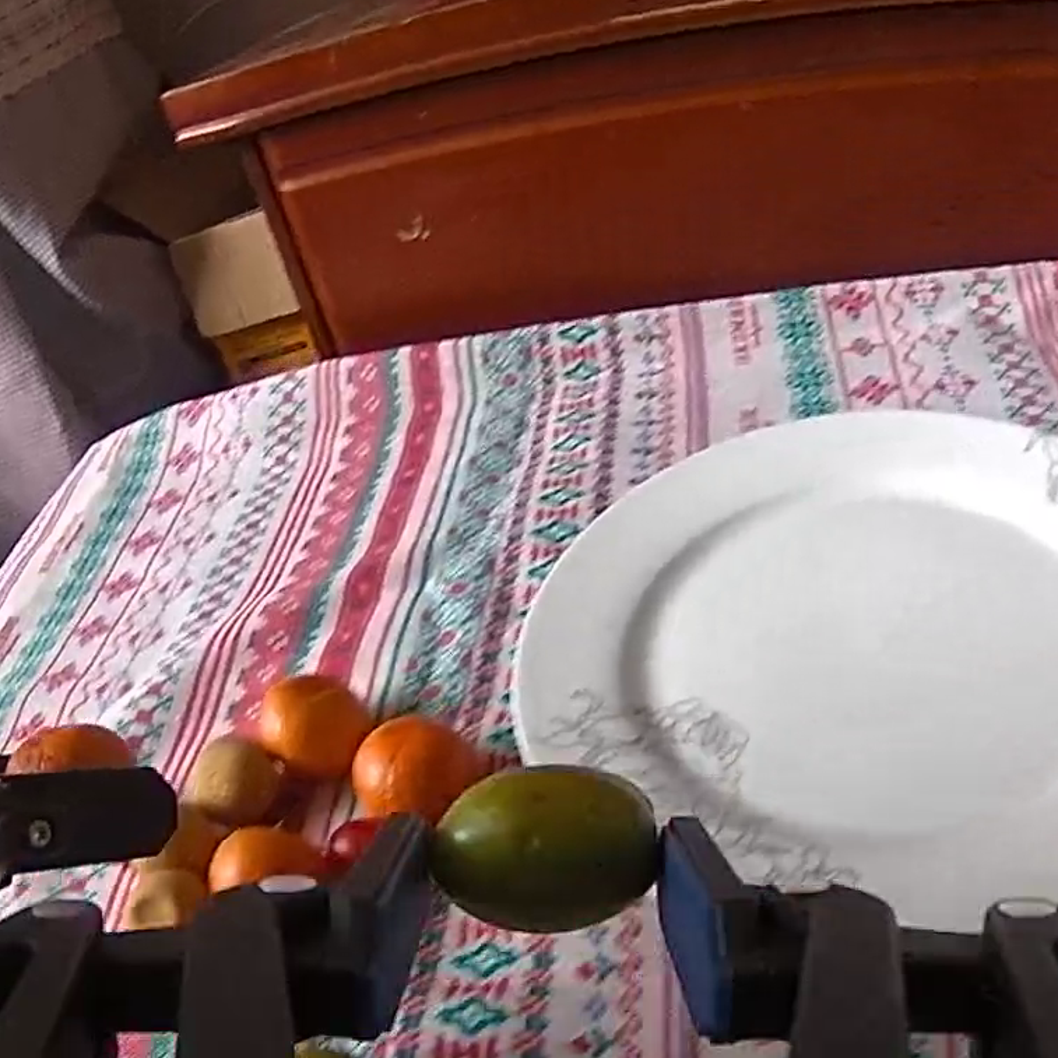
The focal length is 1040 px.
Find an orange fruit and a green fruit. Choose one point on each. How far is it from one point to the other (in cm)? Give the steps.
Orange fruit: at (410, 767), depth: about 26.6 cm
Green fruit: at (541, 850), depth: about 13.7 cm
Offset across the image: about 3.6 cm
Depth offset = 26.6 - 13.7 = 12.9 cm
Total distance = sqrt(offset across the image^2 + depth offset^2) = sqrt(3.6^2 + 12.9^2) = 13.4 cm
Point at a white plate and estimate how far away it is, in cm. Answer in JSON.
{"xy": [930, 660], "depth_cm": 27.3}
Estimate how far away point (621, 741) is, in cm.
27.3
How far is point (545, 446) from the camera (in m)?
0.404
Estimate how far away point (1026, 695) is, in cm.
25.4
